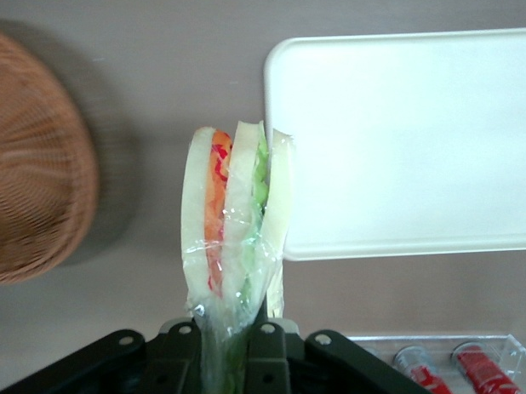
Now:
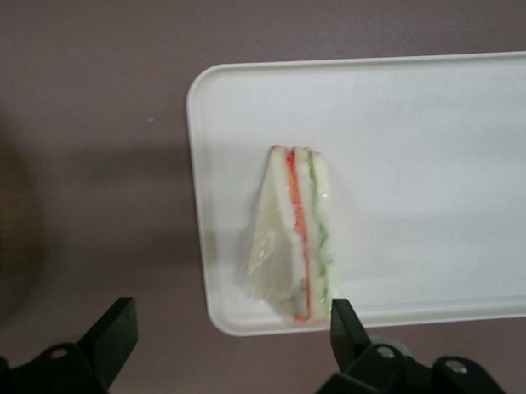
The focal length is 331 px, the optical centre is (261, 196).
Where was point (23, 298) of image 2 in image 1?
[123, 228]
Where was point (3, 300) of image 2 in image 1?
[108, 229]
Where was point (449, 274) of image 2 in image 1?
[466, 213]
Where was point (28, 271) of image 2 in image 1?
[129, 206]
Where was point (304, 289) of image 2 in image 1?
moved
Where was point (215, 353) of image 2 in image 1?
hidden
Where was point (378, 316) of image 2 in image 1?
[406, 247]
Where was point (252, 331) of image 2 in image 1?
[304, 258]
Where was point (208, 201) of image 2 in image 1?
hidden
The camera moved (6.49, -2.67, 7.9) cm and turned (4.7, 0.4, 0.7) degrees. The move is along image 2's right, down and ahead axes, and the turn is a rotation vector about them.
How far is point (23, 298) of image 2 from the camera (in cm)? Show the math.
In image 1: (123, 228)
Lens distortion: small
Corrected for the turn = (123, 228) rotated by (-4.7, -0.4, -0.7) degrees = (119, 258)
Disparity in x = 119 − 23 = 96 px
Pixels from centre = 119 − 261 = -142 px
Depth = (focal length × move right − pixels from centre × move ahead) / disparity = (331 × 6.49 − (-142) × 7.9) / 96 = (2148.19 − (-1121.8)) / 96 = 3269.99 / 96 = 34.1 cm
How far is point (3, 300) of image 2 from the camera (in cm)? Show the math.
In image 1: (108, 229)
Lens distortion: small
Corrected for the turn = (108, 229) rotated by (-4.7, -0.4, -0.7) degrees = (104, 259)
Disparity in x = 104 − 3 = 101 px
Pixels from centre = 104 − 261 = -157 px
Depth = (focal length × move right − pixels from centre × move ahead) / disparity = (331 × 6.49 − (-157) × 7.9) / 101 = (2148.19 − (-1240.3)) / 101 = 3388.49 / 101 = 33.5 cm
